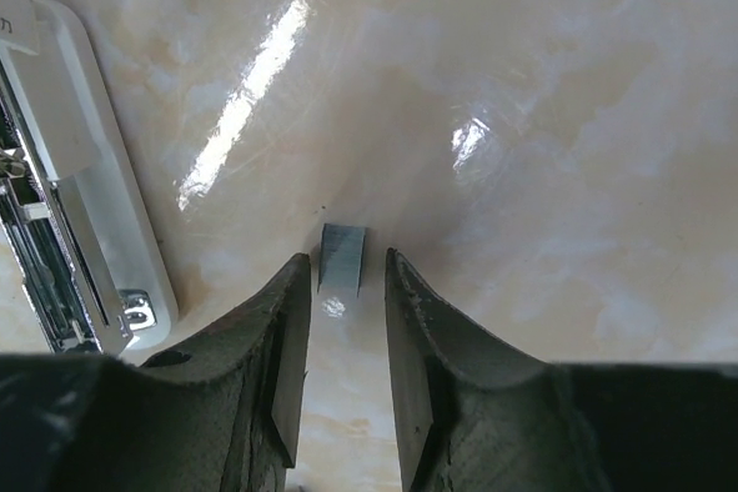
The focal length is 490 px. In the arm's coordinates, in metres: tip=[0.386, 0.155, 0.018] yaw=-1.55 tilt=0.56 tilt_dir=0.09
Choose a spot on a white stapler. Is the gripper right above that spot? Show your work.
White stapler: at (43, 147)
Going straight down, the gripper lands at: (348, 259)
Offset right in the image: about -0.071 m
Offset up in the image: about 0.040 m
Image right, in the arm's axes = (cos(yaw), sin(yaw)) = (cos(-1.55), sin(-1.55)) = (0.021, -1.000)
Image up, in the arm's axes = (-sin(yaw), cos(yaw)) = (1.000, 0.021)
Move = offset right * image right + offset up * image up = -0.071 * (0.021, -1.000) + 0.040 * (1.000, 0.021) = (0.039, 0.072) m
Target = tip + move = (0.386, 0.155) + (0.039, 0.072) = (0.425, 0.227) m
Distance to move = sqrt(0.039^2 + 0.072^2) = 0.082 m
Lined up (within 0.02 m)? 0.082 >= 0.02, so no
